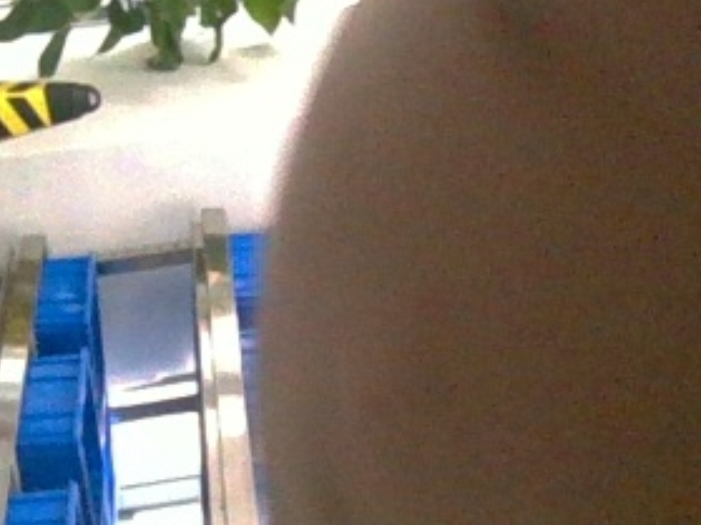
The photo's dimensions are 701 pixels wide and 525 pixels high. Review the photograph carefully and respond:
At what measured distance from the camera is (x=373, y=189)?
0.071 metres

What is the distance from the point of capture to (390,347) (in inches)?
2.71

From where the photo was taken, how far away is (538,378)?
60 mm

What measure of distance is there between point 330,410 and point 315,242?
1.3cm

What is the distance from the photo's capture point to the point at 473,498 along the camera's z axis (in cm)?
6.4

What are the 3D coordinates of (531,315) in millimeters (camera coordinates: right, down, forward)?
(11, 3, 61)

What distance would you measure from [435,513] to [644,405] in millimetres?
17

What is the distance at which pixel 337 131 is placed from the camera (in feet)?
0.250

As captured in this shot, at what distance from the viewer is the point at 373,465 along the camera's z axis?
0.070m

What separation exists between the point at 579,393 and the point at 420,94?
0.92 inches

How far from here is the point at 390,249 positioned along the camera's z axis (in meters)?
0.069

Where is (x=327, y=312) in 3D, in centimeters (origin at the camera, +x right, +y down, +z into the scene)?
(-0.2, 0.4, 7.5)

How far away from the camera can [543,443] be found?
60 millimetres

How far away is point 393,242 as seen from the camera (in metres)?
0.069

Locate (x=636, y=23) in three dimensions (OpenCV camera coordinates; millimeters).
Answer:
(16, -14, 59)
